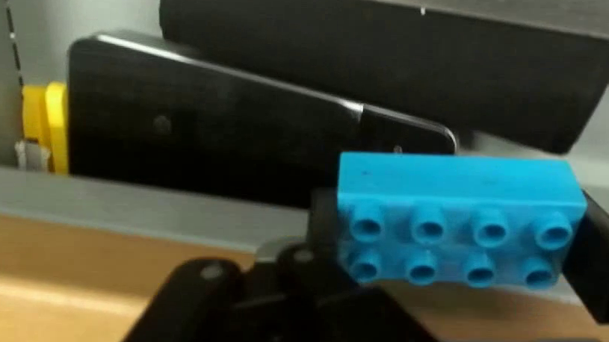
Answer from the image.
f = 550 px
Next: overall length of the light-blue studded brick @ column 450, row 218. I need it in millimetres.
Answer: ~65 millimetres
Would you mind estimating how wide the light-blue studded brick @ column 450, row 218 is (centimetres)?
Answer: ~3.6 centimetres
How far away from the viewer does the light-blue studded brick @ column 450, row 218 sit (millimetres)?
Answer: ~148 millimetres
